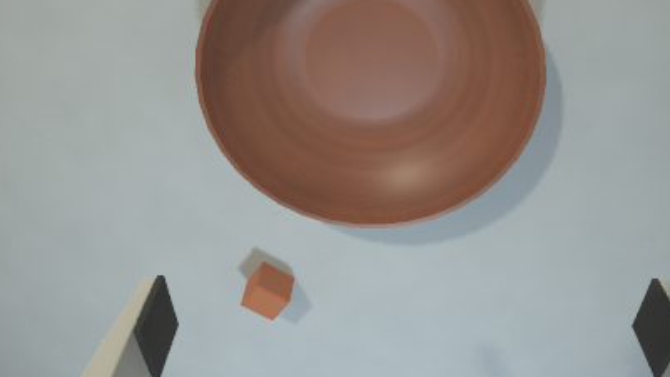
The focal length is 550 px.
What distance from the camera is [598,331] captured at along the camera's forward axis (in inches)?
16.14

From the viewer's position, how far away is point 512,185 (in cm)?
33.6

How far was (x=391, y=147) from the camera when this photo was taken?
0.319m

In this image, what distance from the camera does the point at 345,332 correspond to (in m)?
0.431

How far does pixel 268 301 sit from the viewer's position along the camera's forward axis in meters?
0.377

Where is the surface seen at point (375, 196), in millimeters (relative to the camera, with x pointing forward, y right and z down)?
(319, 23, 4)

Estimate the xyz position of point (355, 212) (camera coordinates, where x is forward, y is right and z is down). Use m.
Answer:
(0.316, 0.012, 0.014)

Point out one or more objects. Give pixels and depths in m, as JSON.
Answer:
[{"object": "block", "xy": [268, 291], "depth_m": 0.373}, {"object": "bowl", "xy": [370, 69], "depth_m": 0.296}]

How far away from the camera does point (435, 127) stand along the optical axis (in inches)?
12.16

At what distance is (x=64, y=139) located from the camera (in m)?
0.344

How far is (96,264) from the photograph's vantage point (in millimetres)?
412
